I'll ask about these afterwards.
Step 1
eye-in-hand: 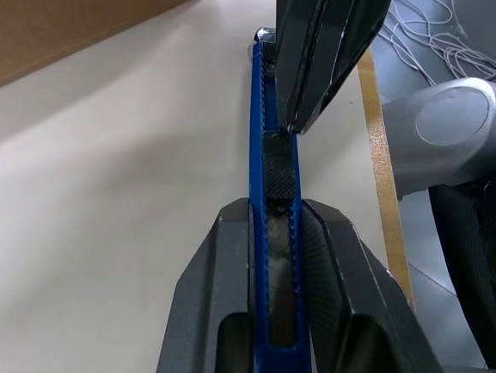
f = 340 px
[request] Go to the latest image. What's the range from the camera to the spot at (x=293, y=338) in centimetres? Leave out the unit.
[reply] 7.9
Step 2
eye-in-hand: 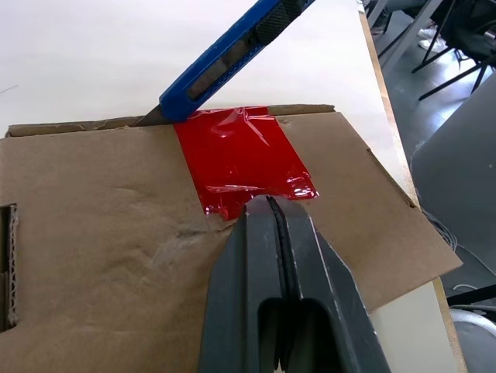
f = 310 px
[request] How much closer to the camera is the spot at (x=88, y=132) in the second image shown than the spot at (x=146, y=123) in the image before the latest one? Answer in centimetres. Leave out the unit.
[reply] 2.6
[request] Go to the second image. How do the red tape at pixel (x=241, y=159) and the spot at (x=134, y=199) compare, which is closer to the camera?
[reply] spot at (x=134, y=199)
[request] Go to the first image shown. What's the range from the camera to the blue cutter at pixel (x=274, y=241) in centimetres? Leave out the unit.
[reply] 9.0
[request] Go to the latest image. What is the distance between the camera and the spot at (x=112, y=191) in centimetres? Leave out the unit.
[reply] 10.2
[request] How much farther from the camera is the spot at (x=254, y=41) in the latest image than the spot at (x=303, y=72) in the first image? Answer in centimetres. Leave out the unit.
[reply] 2.4
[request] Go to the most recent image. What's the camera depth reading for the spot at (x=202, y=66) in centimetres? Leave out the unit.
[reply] 12.0
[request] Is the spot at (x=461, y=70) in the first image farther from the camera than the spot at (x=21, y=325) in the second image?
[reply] Yes.
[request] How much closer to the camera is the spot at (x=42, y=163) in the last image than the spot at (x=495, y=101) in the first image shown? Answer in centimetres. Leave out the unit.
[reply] 15.6
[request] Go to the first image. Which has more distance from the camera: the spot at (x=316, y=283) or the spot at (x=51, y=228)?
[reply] spot at (x=51, y=228)
